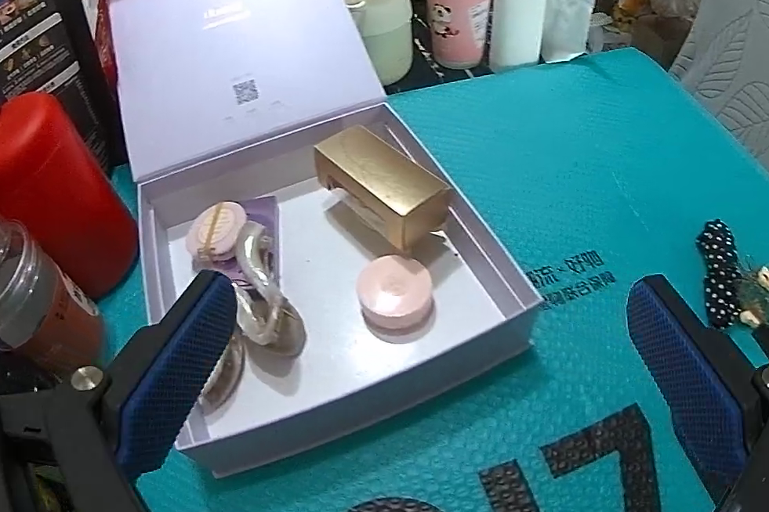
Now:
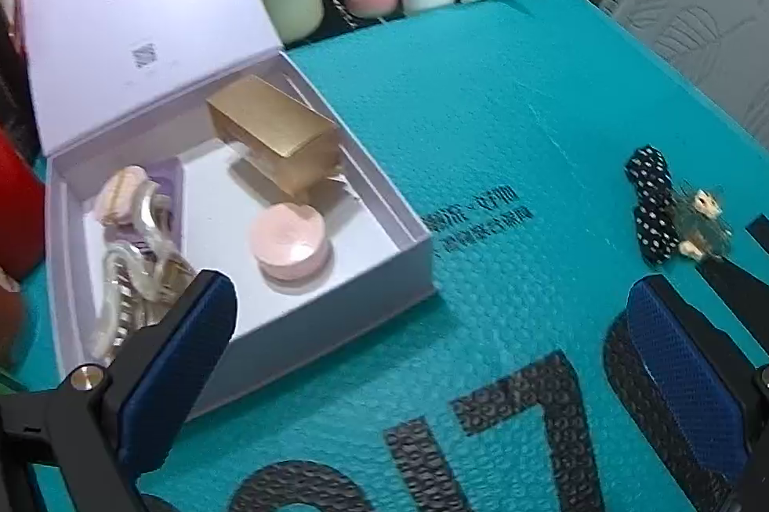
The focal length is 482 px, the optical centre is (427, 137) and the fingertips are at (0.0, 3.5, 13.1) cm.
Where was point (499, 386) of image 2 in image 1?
[583, 434]
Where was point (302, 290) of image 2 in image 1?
[404, 338]
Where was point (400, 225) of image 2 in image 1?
[508, 289]
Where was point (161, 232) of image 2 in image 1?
[266, 274]
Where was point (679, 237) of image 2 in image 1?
[741, 307]
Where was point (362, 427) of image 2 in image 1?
[460, 468]
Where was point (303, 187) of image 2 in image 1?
[411, 242]
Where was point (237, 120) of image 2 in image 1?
[349, 171]
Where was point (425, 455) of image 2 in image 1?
[515, 494]
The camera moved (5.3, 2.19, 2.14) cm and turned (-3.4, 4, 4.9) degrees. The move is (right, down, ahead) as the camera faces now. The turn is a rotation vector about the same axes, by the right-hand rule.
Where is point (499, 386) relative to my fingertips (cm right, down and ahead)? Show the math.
Same point in image 1: (583, 434)
Lens distortion: too large to triangulate
Estimated depth ≈ 23.6 cm
Right of the camera ≈ 3.9 cm
Down from the camera ≈ 13.7 cm
Offset = (right, down, depth) - fingertips = (3.9, 13.7, 23.6) - (0.0, 3.5, 13.1) = (3.9, 10.2, 10.5) cm
Between the fingers? no
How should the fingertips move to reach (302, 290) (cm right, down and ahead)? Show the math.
Same point in image 1: (404, 338)
Lens distortion: too large to triangulate
Estimated depth ≈ 28.1 cm
Right of the camera ≈ -7.7 cm
Down from the camera ≈ 9.5 cm
Offset = (right, down, depth) - fingertips = (-7.7, 9.5, 28.1) - (0.0, 3.5, 13.1) = (-7.7, 6.0, 15.0) cm
Between the fingers? no
